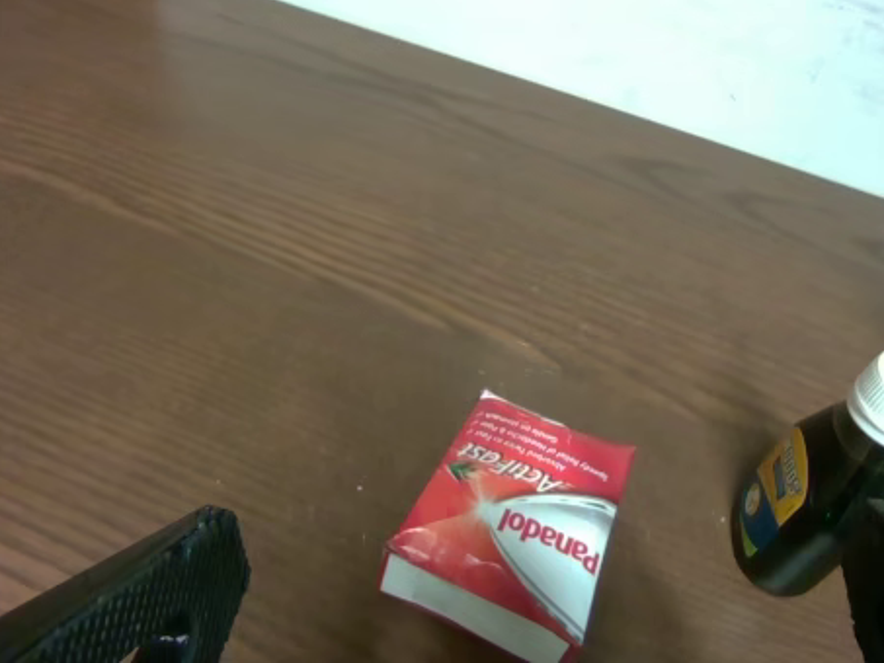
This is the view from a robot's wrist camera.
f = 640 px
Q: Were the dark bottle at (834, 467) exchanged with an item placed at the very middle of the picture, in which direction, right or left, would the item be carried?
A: right
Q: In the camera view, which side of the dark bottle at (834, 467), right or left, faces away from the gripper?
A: right
